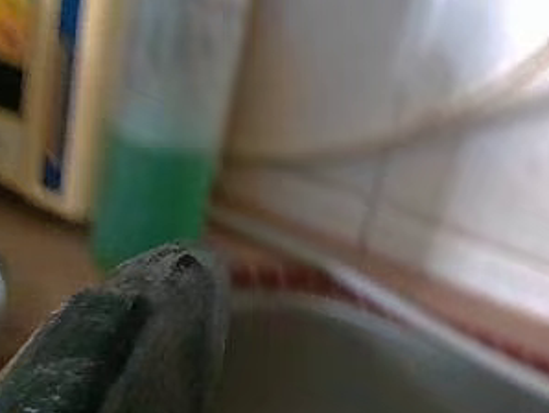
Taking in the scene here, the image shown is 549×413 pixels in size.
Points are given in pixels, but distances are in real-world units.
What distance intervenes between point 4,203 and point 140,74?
0.15 meters

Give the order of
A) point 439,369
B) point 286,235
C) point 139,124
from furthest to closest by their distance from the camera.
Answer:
point 286,235 > point 439,369 > point 139,124

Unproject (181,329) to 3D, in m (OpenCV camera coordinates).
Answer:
(-0.010, 0.013, 0.083)

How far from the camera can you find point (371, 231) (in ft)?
1.77

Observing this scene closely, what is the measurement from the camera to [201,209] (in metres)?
0.43

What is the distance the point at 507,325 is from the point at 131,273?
1.383 feet

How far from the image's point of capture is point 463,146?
1.636 ft

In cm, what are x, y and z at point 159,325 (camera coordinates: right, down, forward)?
(-1.1, 1.2, 7.6)

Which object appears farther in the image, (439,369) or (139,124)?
(439,369)

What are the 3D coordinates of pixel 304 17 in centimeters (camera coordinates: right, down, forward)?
(2.4, -13.7, 54.2)

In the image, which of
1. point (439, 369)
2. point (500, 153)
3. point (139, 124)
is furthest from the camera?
point (500, 153)

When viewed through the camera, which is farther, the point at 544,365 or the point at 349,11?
the point at 349,11

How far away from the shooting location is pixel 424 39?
1.645 ft

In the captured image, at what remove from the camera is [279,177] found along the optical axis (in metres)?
0.57

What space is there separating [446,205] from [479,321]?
0.294 ft

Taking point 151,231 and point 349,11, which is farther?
point 349,11

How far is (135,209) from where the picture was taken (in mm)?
408

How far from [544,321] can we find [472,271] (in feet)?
0.20

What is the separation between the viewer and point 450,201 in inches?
20.03

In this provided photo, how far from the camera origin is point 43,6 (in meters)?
0.42

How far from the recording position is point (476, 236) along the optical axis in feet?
1.65

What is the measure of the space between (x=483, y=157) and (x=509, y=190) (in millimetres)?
29

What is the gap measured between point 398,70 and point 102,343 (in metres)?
0.47
